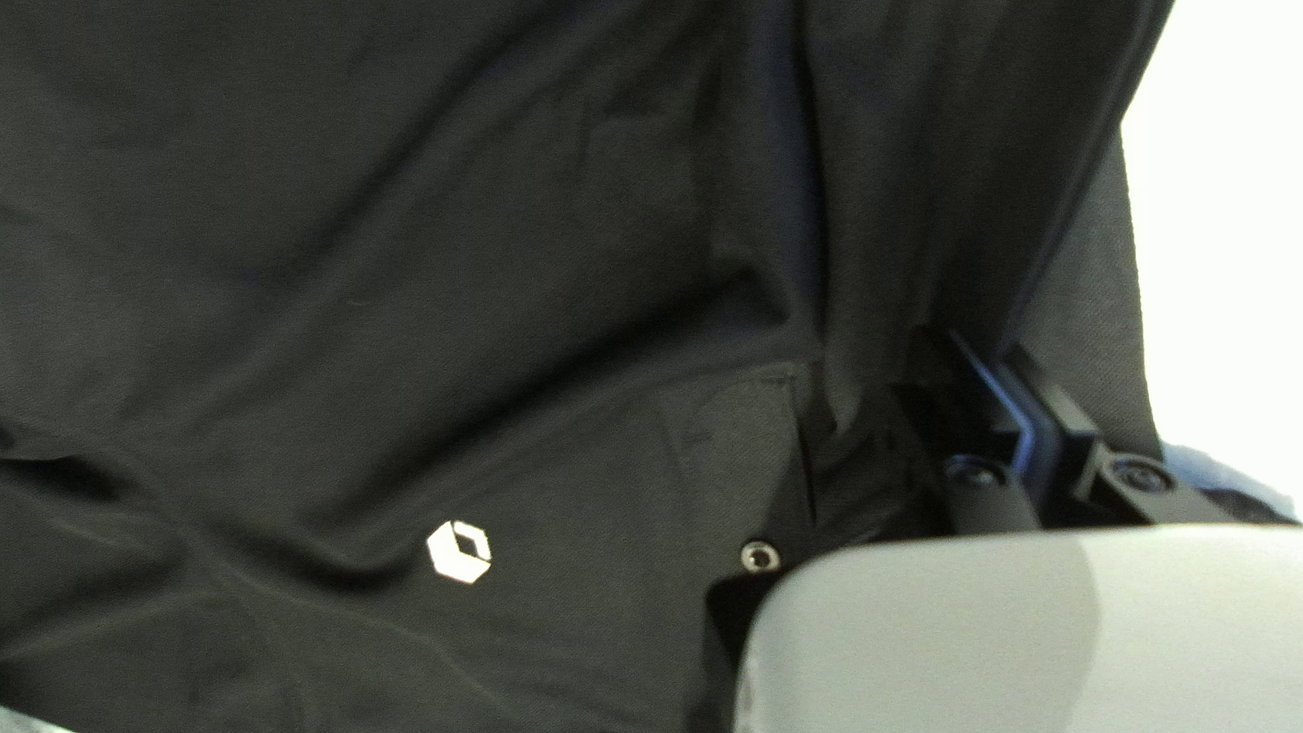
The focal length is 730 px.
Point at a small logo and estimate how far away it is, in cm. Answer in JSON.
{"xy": [459, 566], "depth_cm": 23.8}
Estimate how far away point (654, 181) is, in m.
0.178
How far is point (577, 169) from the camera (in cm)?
18.0
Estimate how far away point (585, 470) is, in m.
0.215
